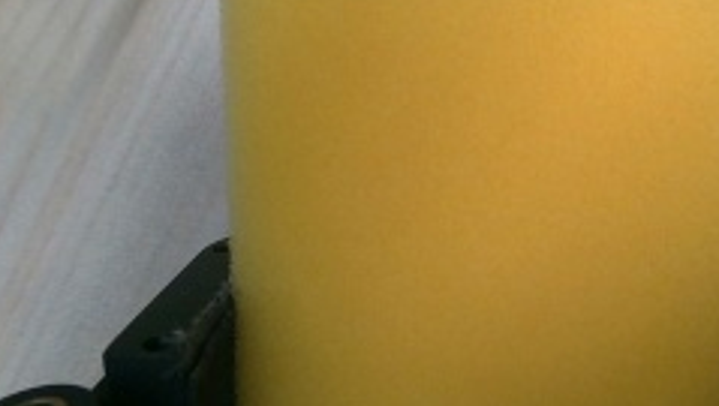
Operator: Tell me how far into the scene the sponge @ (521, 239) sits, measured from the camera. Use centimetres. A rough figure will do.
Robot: 7 centimetres
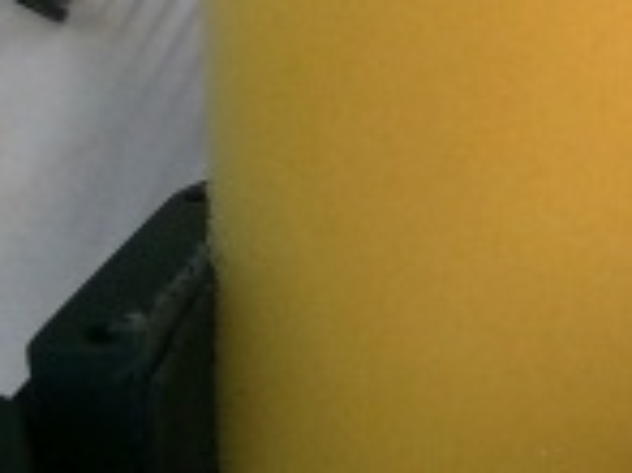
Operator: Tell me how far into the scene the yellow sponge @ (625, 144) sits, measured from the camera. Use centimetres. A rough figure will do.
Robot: 7 centimetres
